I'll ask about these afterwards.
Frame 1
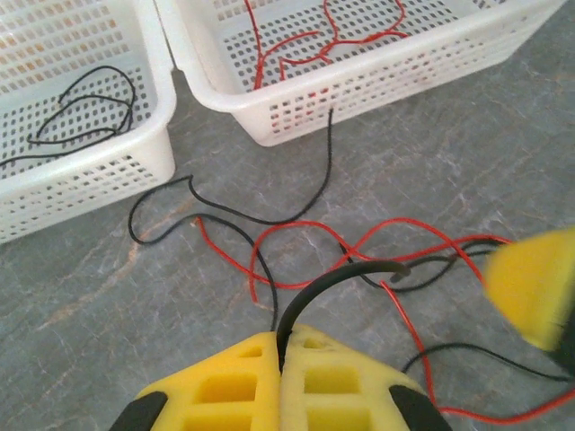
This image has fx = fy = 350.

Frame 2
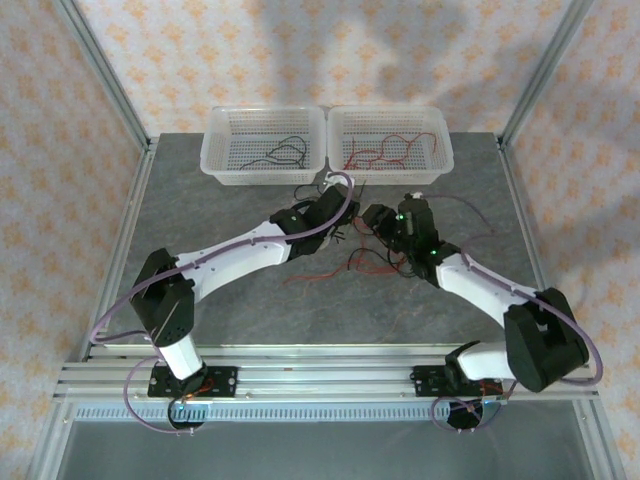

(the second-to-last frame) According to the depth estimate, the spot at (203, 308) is 11.4 inches from the camera.
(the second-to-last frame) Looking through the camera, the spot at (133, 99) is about 15.3 inches away.
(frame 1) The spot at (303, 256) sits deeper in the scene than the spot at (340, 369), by 9.0 inches.
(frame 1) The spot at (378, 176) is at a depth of 12.8 inches.
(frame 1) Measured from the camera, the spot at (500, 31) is 11.4 inches away.
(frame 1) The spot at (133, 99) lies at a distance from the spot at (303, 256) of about 10.3 inches.
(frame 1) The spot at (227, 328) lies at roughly 11.0 inches from the camera.
